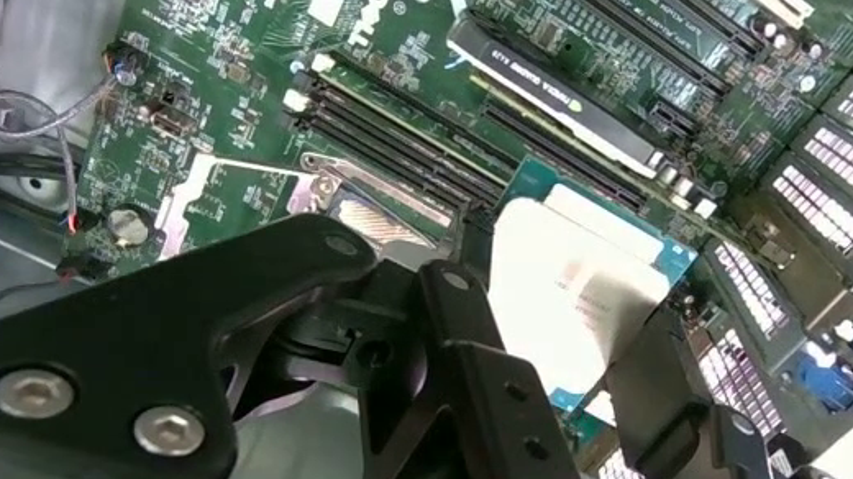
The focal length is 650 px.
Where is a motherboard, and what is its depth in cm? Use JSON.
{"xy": [307, 77], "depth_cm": 27.4}
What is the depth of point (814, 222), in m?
0.258
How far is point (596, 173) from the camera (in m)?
0.305
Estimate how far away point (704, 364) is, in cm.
31.8
